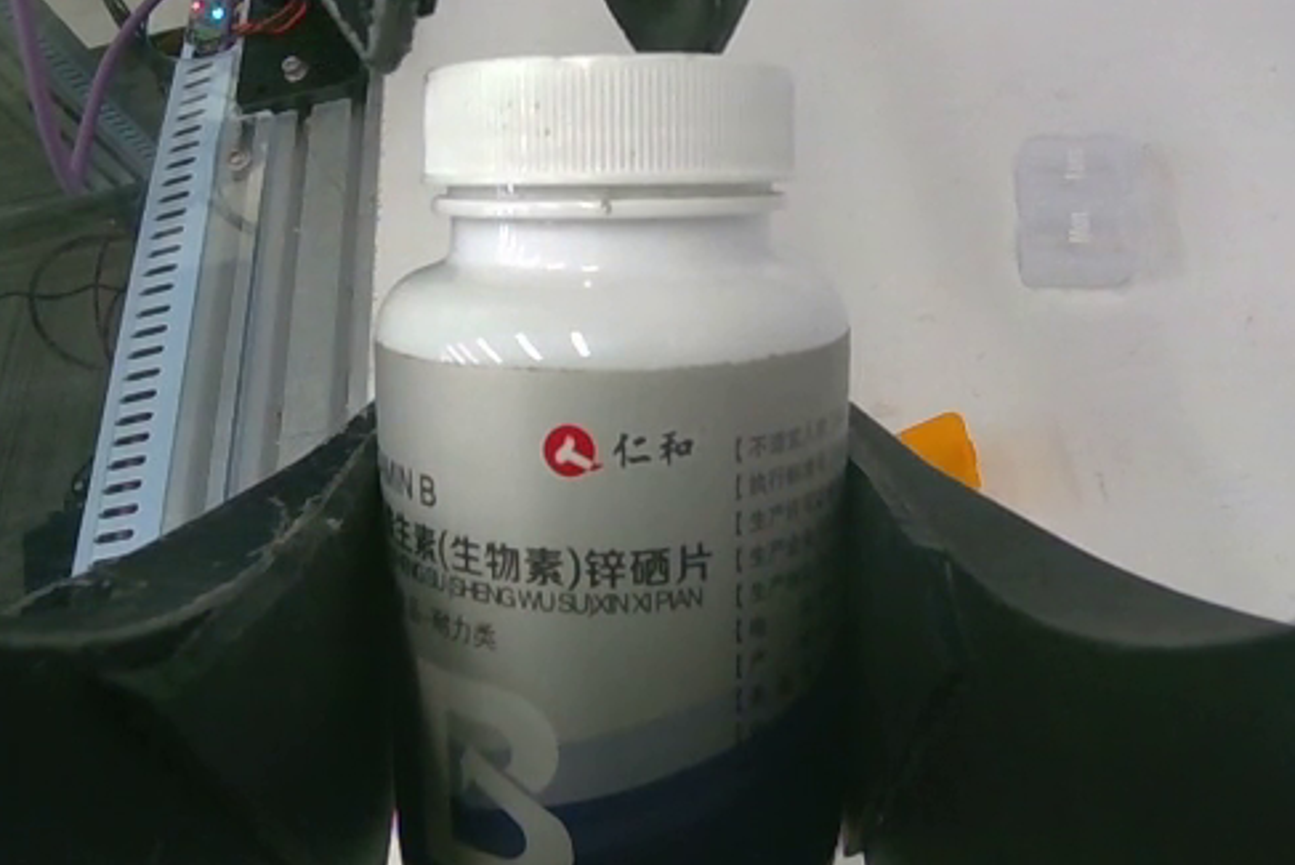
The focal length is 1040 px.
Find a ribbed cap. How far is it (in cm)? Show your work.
Pixel: (527, 121)
Endpoints: (426, 119), (791, 119)
Size in the image = 791 - 426 = 365 px
Physical size ≈ 3.5 cm
Depth = focal length × physical size / size in the image = 1040 × 3.5 / 365 = 10.0 cm
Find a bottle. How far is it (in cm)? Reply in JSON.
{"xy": [615, 381], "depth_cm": 8.9}
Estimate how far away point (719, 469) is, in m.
0.092
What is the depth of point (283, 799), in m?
0.080
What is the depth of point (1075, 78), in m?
0.437
